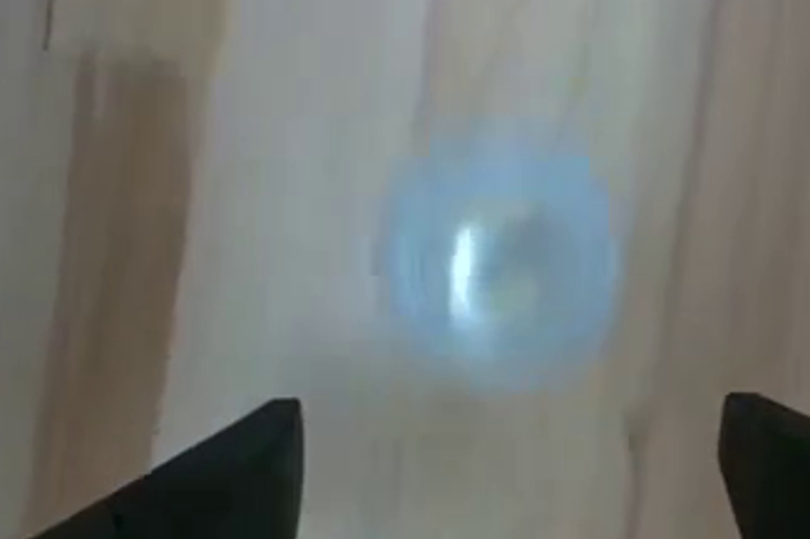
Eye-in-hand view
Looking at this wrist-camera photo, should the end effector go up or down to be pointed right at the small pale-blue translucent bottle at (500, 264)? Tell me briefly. Up, in the image.
